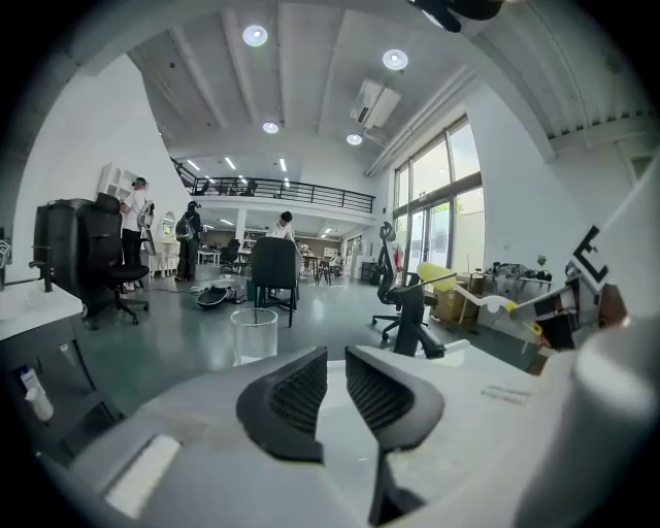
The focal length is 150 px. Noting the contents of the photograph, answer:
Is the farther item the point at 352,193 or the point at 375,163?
the point at 352,193

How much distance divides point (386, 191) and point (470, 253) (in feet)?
12.662

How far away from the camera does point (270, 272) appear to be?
4.024 ft

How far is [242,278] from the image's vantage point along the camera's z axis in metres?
3.535

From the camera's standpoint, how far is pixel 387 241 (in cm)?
148.2

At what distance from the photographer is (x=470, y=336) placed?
55.02 inches

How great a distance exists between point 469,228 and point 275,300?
3659mm

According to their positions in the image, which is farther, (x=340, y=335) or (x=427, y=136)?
(x=427, y=136)

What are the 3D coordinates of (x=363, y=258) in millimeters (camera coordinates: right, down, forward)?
(1075, -432, 5924)

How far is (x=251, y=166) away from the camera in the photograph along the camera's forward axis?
5.525 metres

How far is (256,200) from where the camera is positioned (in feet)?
16.796

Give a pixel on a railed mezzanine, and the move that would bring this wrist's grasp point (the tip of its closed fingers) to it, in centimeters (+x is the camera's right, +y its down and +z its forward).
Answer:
[279,191], offset (-219.5, -313.9, 544.3)

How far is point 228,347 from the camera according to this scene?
36.40 inches

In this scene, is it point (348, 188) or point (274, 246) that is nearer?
point (274, 246)

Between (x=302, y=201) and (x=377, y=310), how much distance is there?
4.899m

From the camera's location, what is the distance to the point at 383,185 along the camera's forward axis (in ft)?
17.717

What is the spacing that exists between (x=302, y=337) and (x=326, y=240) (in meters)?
5.648

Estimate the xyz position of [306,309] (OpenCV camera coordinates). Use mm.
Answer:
(-375, 527, 1972)
